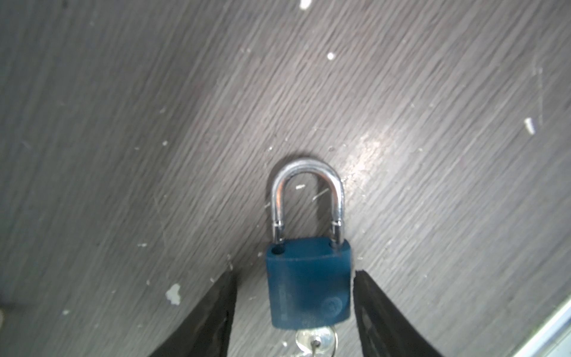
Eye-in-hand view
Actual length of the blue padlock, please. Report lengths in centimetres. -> 7.0 centimeters
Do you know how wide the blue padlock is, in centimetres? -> 3.5 centimeters
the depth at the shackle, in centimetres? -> 8.5 centimeters
